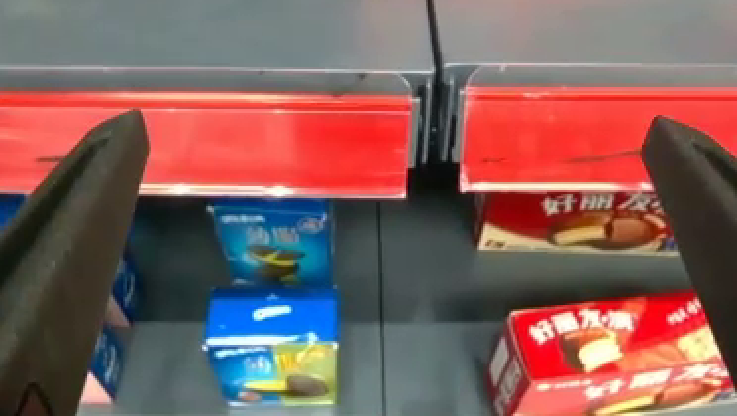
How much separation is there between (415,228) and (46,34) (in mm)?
484

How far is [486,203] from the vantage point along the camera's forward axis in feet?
2.116

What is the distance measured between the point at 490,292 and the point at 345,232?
158 millimetres

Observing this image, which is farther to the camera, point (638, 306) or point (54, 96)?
point (638, 306)

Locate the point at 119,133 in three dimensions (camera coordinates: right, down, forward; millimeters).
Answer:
(-42, -13, 108)

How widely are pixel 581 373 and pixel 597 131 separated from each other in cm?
30.1

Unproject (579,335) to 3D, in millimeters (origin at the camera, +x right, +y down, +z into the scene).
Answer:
(162, 97, 511)

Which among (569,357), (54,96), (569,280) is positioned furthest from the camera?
(569,280)

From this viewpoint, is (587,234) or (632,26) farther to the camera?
(587,234)

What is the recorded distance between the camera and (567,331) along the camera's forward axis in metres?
0.514

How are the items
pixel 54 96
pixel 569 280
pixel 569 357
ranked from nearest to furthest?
pixel 54 96, pixel 569 357, pixel 569 280

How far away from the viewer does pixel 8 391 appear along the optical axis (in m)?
0.072

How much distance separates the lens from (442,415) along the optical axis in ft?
1.922

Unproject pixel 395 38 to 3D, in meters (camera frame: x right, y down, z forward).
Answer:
(0.010, -0.066, 0.247)

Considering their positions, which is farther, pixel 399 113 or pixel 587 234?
pixel 587 234

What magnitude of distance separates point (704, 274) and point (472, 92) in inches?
5.55

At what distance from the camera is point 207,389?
582 mm

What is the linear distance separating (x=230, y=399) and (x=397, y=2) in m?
0.409

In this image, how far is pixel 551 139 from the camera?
0.246m

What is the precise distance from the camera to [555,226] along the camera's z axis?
661 mm

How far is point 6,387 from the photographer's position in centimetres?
7.2

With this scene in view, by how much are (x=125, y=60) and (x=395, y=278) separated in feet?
1.491

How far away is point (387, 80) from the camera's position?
9.33 inches
